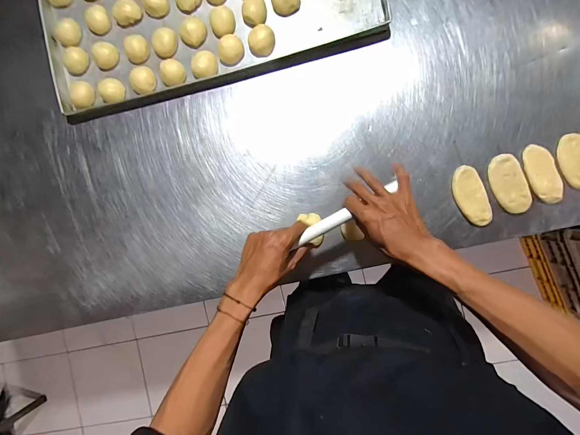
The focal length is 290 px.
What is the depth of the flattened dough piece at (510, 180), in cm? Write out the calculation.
Opposite edges: (497, 155), (520, 213)
Physical span ≈ 11.6 cm
Span in the image = √((520 - 497)² + (213 - 155)²) = 62 px
Depth = focal length · physical span / span in the image = 290 · 11.6 / 62 = 54.3 cm
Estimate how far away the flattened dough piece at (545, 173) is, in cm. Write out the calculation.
Opposite edges: (531, 144), (554, 203)
Physical span ≈ 11.7 cm
Span in the image = √((554 - 531)² + (203 - 144)²) = 63 px
Depth = focal length · physical span / span in the image = 290 · 11.7 / 63 = 53.9 cm
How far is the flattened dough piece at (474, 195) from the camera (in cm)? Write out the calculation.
Opposite edges: (459, 166), (483, 226)
Physical span ≈ 12.3 cm
Span in the image = √((483 - 459)² + (226 - 166)²) = 65 px
Depth = focal length · physical span / span in the image = 290 · 12.3 / 65 = 54.9 cm
